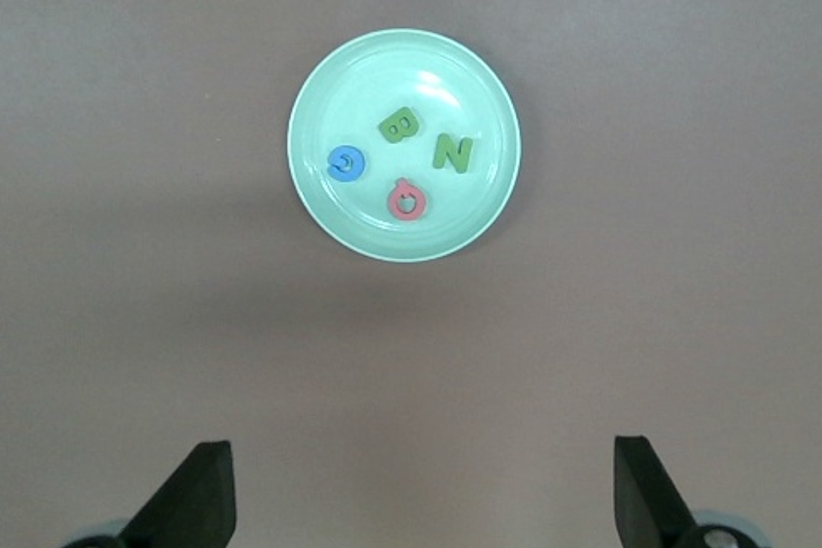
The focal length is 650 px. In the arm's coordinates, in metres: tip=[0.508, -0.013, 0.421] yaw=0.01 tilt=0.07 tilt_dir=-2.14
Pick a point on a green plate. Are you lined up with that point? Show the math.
Green plate: at (405, 144)
Going straight down, the gripper lands at: (467, 200)
Gap right in the image ≈ -0.054 m
Gap up in the image ≈ 0.052 m
Image right, in the arm's axes = (cos(yaw), sin(yaw)) = (cos(0.01), sin(0.01)) = (1.000, 0.010)
Image up, in the arm's axes = (-sin(yaw), cos(yaw)) = (-0.010, 1.000)
Move = gap right · image right + gap up · image up = -0.054 · (1.000, 0.010) + 0.052 · (-0.010, 1.000) = (-0.055, 0.051) m
New position = tip + move = (0.508, -0.013) + (-0.055, 0.051) = (0.453, 0.038) m
Distance to move = √((-0.055)² + 0.051²) = 0.075 m
Lined up (within 0.02 m)? 0.075 ≥ 0.02, so no
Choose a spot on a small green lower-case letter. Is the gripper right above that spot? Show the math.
Small green lower-case letter: at (446, 152)
Going straight down, the gripper lands at: (467, 200)
Gap right in the image ≈ -0.018 m
Gap up in the image ≈ 0.043 m
Image right, in the arm's axes = (cos(yaw), sin(yaw)) = (cos(0.01), sin(0.01)) = (1.000, 0.010)
Image up, in the arm's axes = (-sin(yaw), cos(yaw)) = (-0.010, 1.000)
Move = gap right · image right + gap up · image up = -0.018 · (1.000, 0.010) + 0.043 · (-0.010, 1.000) = (-0.018, 0.043) m
New position = tip + move = (0.508, -0.013) + (-0.018, 0.043) = (0.490, 0.030) m
Distance to move = √((-0.018)² + 0.043²) = 0.047 m
Lined up (within 0.02 m)? 0.047 ≥ 0.02, so no
